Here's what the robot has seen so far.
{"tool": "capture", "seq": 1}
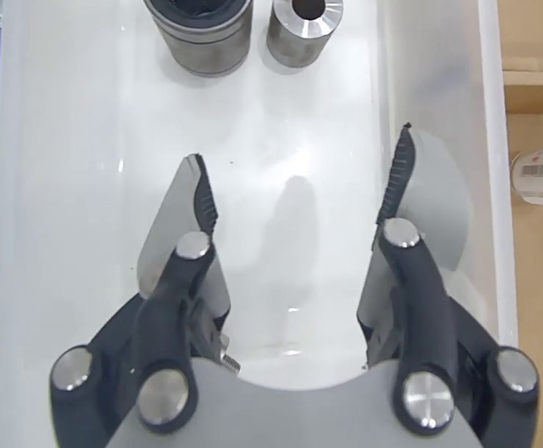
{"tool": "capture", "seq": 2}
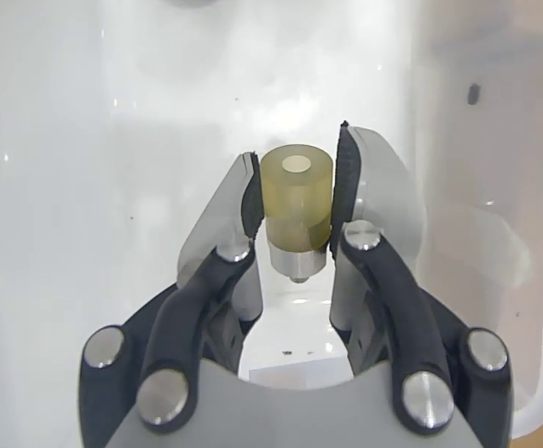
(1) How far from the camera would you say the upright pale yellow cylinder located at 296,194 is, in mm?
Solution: 108mm
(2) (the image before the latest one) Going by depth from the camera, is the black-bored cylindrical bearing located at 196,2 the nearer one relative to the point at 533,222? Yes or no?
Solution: yes
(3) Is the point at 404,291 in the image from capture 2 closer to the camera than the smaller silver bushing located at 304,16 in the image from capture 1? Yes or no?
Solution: yes
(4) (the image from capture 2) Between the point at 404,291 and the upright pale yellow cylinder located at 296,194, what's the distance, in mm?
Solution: 45mm
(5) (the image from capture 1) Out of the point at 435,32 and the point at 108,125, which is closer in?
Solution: the point at 435,32
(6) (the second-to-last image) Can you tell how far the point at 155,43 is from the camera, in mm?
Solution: 214mm
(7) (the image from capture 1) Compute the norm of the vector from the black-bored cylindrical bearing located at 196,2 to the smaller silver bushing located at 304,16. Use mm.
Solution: 57mm
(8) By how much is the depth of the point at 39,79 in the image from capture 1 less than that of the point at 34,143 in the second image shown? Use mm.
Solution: 49mm
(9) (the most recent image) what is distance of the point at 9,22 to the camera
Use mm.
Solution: 173mm
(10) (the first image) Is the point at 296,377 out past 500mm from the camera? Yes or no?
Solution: no
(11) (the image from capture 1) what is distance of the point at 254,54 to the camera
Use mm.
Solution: 220mm
